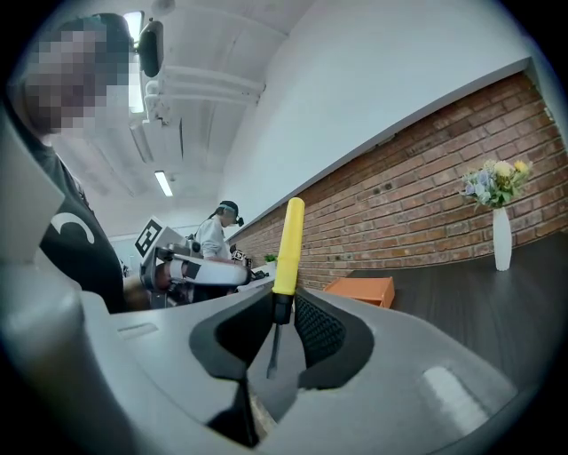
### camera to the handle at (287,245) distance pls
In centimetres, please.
The handle at (287,245) sits about 11.8 centimetres away.

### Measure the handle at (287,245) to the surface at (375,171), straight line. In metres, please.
Straight line: 0.781 metres.

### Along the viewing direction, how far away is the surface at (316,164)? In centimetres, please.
It's about 80.9 centimetres away.

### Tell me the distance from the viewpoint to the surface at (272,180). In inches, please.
49.6 inches or so.

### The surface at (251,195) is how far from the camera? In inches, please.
Roughly 67.5 inches from the viewpoint.

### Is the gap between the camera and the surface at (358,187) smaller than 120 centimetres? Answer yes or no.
yes

